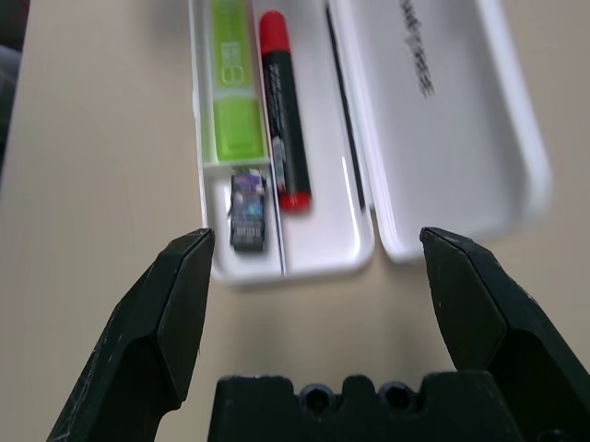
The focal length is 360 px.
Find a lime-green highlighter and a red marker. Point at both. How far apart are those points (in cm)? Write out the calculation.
Lime-green highlighter: at (236, 105), depth: about 19.7 cm
Red marker: at (293, 186), depth: about 18.7 cm
Gap across the image: about 5.5 cm
Depth gap = 19.7 - 18.7 = 1.0 cm
Straight-line distance = sqrt(gap across the image^2 + depth gap^2) = sqrt(5.5^2 + 1.0^2) = 5.6 cm
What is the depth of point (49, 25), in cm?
21.6
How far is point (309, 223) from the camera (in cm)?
19.3
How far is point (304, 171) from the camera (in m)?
0.191
